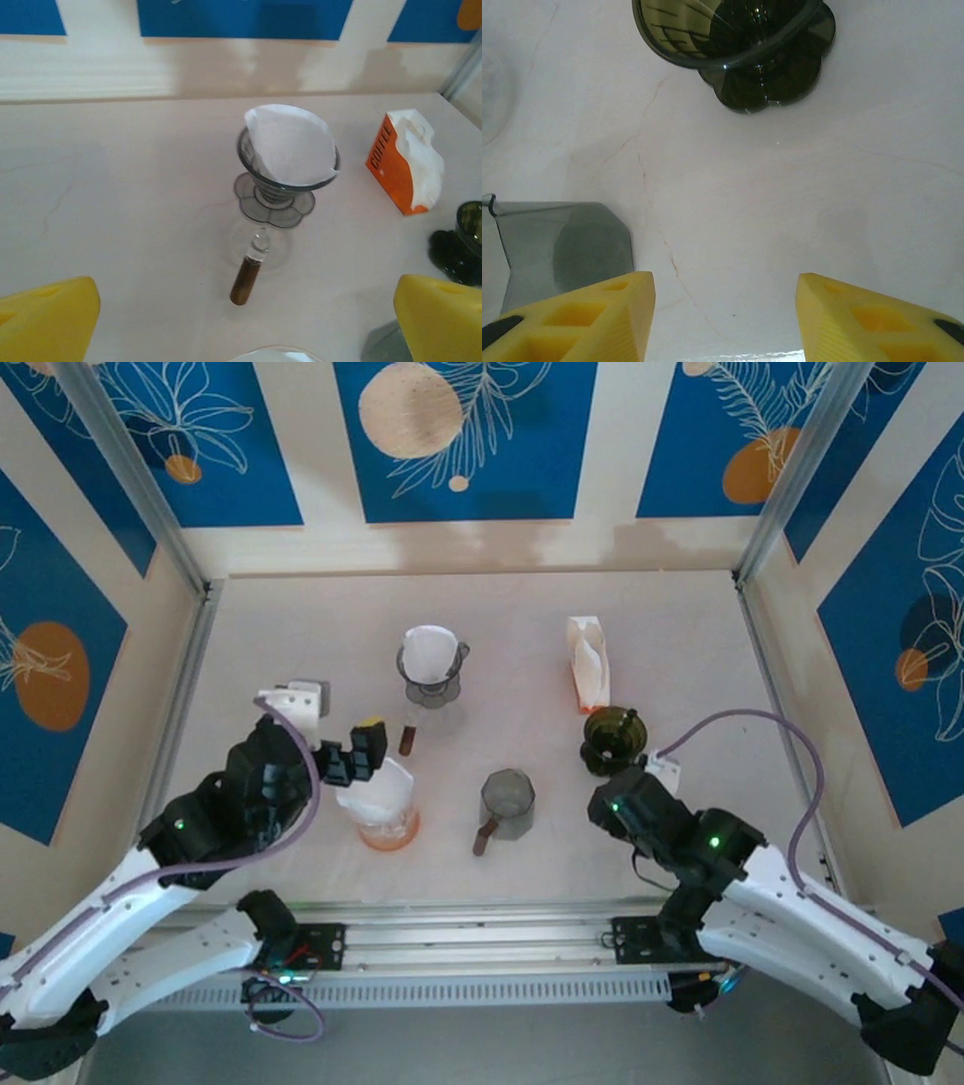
The actual distance between the spot at (646, 328) and the spot at (627, 207) is close to 16.5 cm.
The camera is separated from the spot at (508, 174) by 29.7 cm.
Measured from the camera, the spot at (958, 278) is 15.7 cm away.
When the spot at (533, 19) and the spot at (627, 207) are compared by camera distance, the farther is the spot at (533, 19).
Of the spot at (856, 113) and the spot at (671, 202), the one with the larger depth is the spot at (671, 202).
The distance from the camera to the spot at (646, 328) is 8.6 cm.
